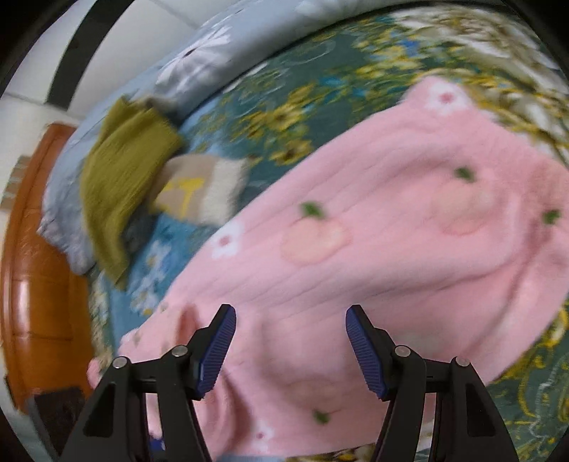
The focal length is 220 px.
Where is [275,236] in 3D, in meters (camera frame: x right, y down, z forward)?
(-0.007, -0.006, 0.139)

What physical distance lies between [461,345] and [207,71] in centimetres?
45.9

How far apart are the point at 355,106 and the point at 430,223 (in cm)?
13.8

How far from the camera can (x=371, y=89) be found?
0.532 feet

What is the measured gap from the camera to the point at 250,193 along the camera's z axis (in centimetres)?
21.2

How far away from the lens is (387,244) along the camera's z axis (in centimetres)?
10.9

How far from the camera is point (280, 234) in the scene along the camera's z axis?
138 mm

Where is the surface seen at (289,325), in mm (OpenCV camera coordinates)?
(2, 50, 130)

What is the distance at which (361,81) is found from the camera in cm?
16.9

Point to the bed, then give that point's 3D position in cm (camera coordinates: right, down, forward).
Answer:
(284, 117), at (-0.2, -14.3, 21.3)

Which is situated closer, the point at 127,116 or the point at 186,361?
the point at 186,361

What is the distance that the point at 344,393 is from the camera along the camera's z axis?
105 millimetres

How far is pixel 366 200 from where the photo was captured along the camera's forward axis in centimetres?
11.9

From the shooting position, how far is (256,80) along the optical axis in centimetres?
26.1

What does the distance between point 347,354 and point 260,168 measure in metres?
0.19

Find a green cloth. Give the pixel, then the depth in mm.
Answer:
(121, 184), 271 mm

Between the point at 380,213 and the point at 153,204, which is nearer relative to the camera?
the point at 380,213

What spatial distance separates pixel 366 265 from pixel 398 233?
2.5 centimetres

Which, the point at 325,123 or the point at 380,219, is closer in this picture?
the point at 380,219
